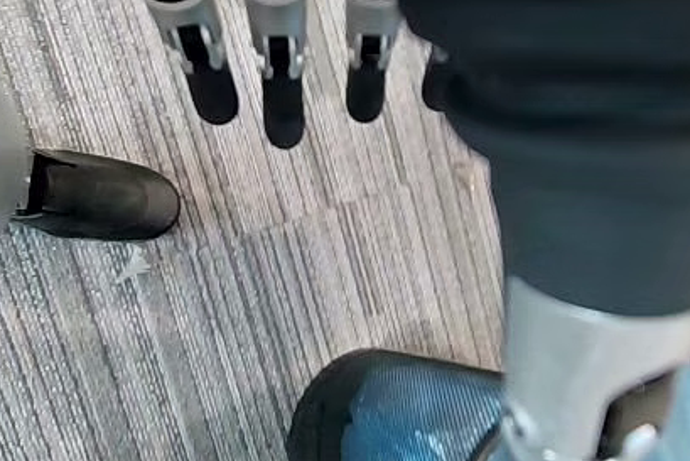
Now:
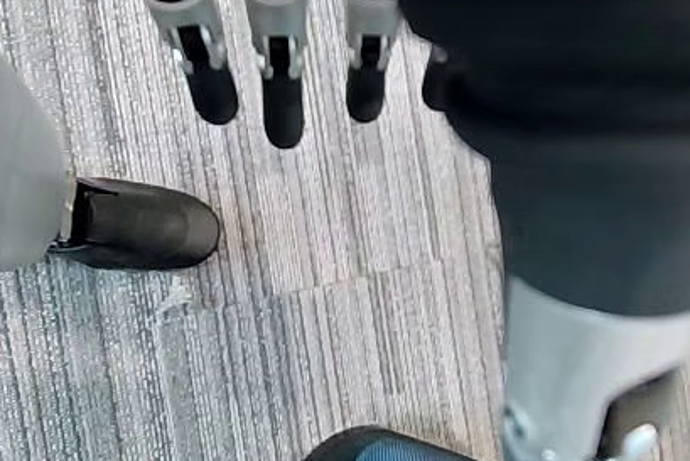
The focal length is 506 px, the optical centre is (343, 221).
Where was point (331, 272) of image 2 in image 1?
[299, 207]
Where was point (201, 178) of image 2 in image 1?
[156, 127]
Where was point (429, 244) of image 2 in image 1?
[394, 170]
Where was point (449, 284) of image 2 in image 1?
[419, 207]
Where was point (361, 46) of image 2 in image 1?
on the gripper
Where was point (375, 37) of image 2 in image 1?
on the gripper
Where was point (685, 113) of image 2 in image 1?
on the gripper
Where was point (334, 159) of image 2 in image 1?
hidden
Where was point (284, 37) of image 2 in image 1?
on the gripper
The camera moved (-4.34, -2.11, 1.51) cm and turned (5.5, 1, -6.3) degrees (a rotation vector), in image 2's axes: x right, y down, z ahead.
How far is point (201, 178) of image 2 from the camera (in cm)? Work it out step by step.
Match in image 1: (156, 127)
Lens distortion: small
Without the rotation = (156, 127) rotated by (-5.5, -1, 6.3) degrees = (158, 156)
Parallax in x = 158 - 201 = -43 px
Pixels from centre = 158 - 343 = -185 px
Depth = (focal length * move right - pixels from centre * move ahead) / parallax = (506 * (-4.34) - (-185) * 1.51) / (-43) = (-2196.04 - (-279.35)) / (-43) = -1916.69 / (-43) = 44.6 cm
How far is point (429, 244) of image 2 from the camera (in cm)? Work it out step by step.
Match in image 1: (394, 170)
Lens distortion: small
Without the rotation = (394, 170) rotated by (-5.5, -1, 6.3) degrees = (387, 224)
Parallax in x = 387 - 429 = -42 px
Pixels from centre = 387 - 343 = 44 px
Depth = (focal length * move right - pixels from centre * move ahead) / parallax = (506 * (-4.34) - 44 * 1.51) / (-42) = (-2196.04 - 66.44) / (-42) = -2262.48 / (-42) = 53.9 cm
